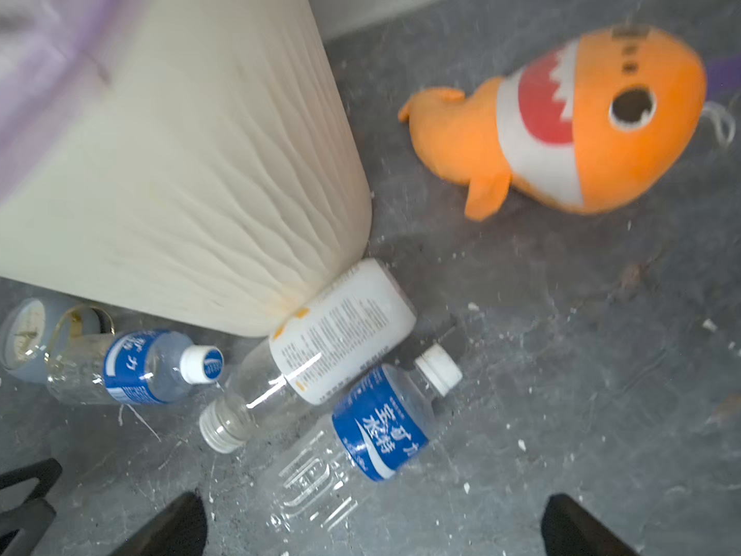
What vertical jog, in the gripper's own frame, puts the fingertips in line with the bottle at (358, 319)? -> Move 29mm down.
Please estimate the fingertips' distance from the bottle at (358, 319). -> 159mm, roughly.
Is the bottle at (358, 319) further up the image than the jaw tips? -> Yes.
